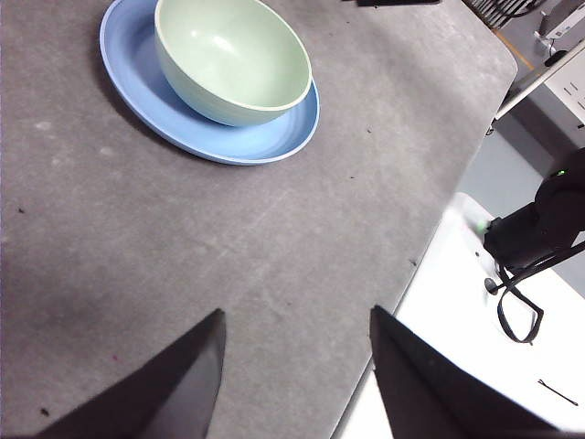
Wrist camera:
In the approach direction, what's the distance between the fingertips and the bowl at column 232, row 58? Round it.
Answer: Along where the gripper points, the separation between its tips and the bowl at column 232, row 58 is 33 centimetres.
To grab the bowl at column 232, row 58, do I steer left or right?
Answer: Aligning the TCP with the bowl at column 232, row 58 requires a shift to the left.
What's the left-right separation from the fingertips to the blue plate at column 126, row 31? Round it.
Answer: Measured sideways from the fingers, the position of the blue plate at column 126, row 31 is 15 centimetres left.
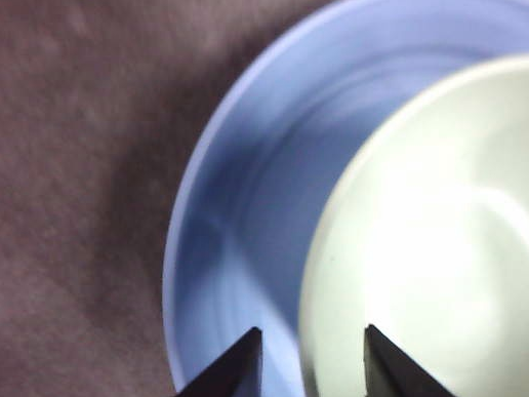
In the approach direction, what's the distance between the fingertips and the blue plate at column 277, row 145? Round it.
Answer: Along where the gripper points, the separation between its tips and the blue plate at column 277, row 145 is 5 centimetres.
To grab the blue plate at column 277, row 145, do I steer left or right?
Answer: Aligning the TCP with the blue plate at column 277, row 145 requires a shift to the left.
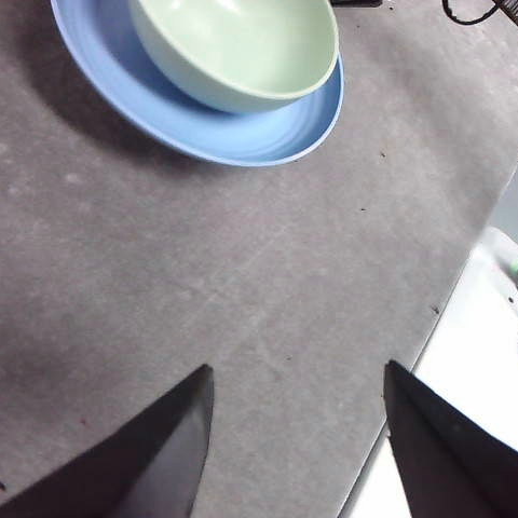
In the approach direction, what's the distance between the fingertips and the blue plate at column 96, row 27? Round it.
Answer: Along where the gripper points, the separation between its tips and the blue plate at column 96, row 27 is 28 centimetres.
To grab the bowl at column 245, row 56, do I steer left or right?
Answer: Aligning the TCP with the bowl at column 245, row 56 requires a shift to the left.
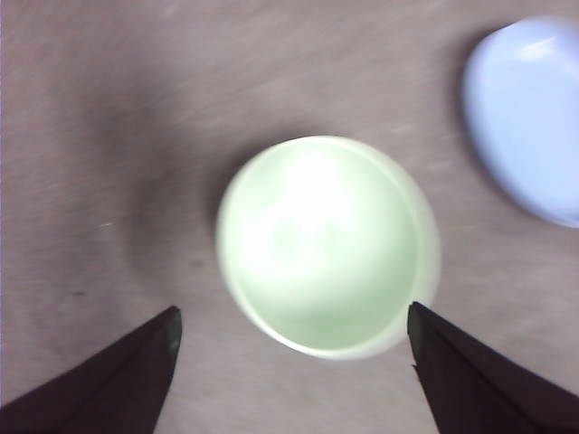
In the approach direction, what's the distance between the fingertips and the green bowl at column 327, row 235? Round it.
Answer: Along where the gripper points, the separation between its tips and the green bowl at column 327, row 235 is 17 centimetres.
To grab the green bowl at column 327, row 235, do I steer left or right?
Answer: Aligning the TCP with the green bowl at column 327, row 235 requires a shift to the right.
